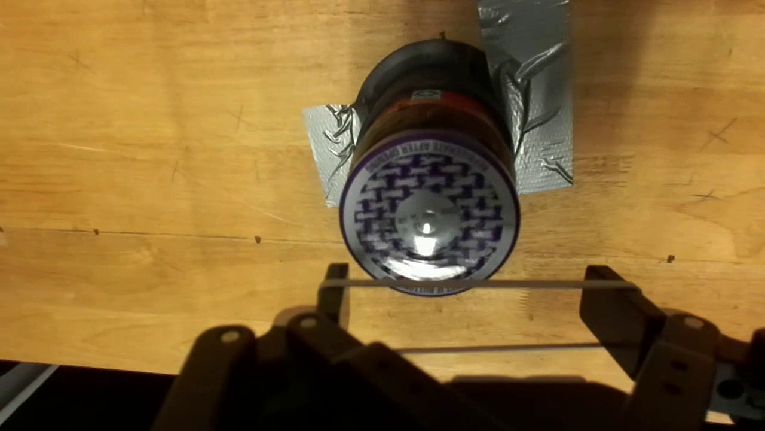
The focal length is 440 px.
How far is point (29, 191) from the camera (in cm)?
33.6
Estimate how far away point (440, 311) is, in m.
0.342
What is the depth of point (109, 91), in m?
0.293
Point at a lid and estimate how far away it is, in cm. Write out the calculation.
Pixel: (428, 202)
Opposite edges: (340, 205), (518, 205)
Size in pixels = 518 - 340 = 178 px
Actual size ≈ 6.4 cm
Depth = focal length · actual size / size in pixels = 440 · 6.4 / 178 = 15.8 cm
